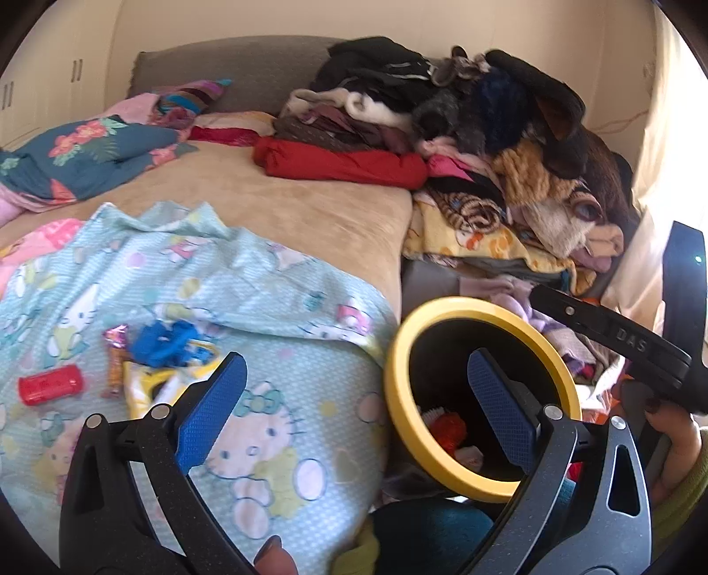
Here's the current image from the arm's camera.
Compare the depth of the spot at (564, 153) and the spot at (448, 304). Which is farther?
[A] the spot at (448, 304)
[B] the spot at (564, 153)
B
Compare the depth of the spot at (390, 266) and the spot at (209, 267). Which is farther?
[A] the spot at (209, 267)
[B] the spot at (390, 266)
B
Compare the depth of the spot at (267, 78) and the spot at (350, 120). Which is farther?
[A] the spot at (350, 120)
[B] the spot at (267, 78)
B
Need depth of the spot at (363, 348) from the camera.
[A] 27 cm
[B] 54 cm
A
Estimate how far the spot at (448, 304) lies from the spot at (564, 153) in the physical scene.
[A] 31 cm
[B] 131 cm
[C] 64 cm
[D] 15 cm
C
